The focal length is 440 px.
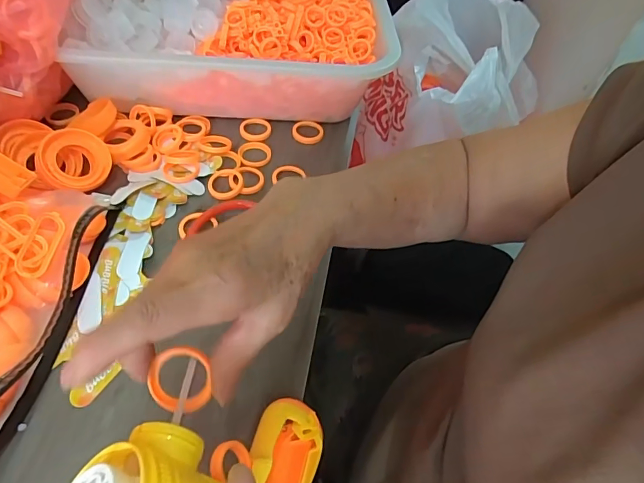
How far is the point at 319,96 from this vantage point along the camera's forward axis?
18.03 inches

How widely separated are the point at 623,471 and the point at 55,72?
1.793 feet

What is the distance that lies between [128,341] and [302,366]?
0.575ft

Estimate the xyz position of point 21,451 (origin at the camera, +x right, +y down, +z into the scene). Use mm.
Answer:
(-193, 134, 270)

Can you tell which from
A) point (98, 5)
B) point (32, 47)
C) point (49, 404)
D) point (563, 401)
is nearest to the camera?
point (563, 401)

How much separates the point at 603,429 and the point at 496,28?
1.847 ft

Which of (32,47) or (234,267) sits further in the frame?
(32,47)

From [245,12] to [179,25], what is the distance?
7.4 cm

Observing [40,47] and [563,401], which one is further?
[40,47]

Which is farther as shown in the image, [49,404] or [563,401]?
[49,404]

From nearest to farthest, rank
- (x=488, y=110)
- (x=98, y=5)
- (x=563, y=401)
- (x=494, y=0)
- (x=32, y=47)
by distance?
(x=563, y=401) → (x=32, y=47) → (x=98, y=5) → (x=488, y=110) → (x=494, y=0)

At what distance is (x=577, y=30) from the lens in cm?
65.5

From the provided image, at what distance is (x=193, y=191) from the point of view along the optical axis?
1.372ft

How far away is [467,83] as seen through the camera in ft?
1.549

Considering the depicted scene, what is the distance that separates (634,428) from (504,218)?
0.574 ft

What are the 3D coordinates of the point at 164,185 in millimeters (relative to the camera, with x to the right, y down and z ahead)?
(-152, -54, 413)

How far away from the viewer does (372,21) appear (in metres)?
0.494

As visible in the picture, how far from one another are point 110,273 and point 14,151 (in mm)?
168

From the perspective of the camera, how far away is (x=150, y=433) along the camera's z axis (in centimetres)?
18.3

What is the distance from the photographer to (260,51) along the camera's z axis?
1.521ft

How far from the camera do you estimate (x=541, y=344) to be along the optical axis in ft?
0.715

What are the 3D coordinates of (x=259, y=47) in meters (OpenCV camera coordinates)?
(-0.067, -0.207, 0.462)

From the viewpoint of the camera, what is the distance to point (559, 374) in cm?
20.3
